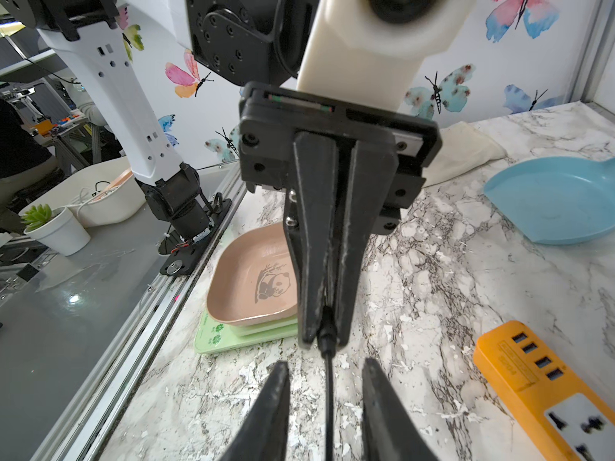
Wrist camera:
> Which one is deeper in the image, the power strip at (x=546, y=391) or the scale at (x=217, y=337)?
The scale sits farther back.
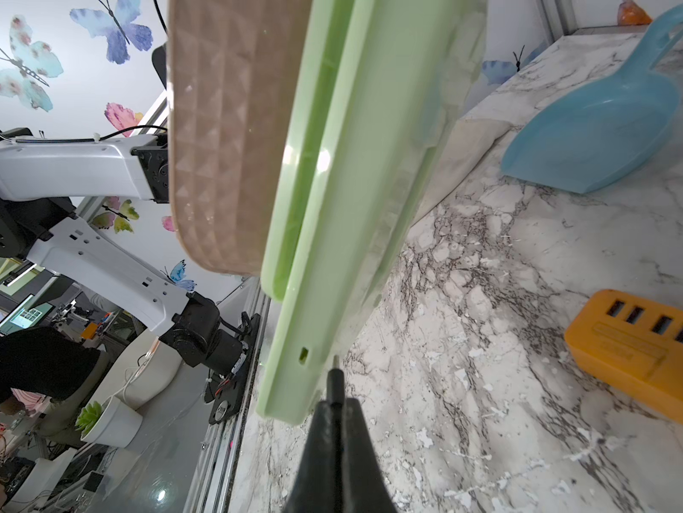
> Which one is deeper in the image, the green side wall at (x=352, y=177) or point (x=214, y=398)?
Point (x=214, y=398) sits farther back.
